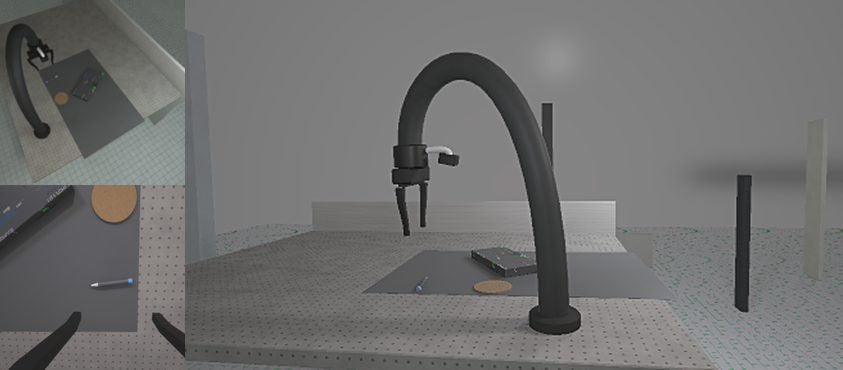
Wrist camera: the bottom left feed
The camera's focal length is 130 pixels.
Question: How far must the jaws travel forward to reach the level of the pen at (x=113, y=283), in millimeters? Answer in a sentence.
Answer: For the fingertips to be even with the pen at (x=113, y=283), the arm must advance 118mm.

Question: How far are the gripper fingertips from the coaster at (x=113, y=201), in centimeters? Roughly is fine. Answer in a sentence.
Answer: The separation between the fingertips and the coaster at (x=113, y=201) measures 21cm.

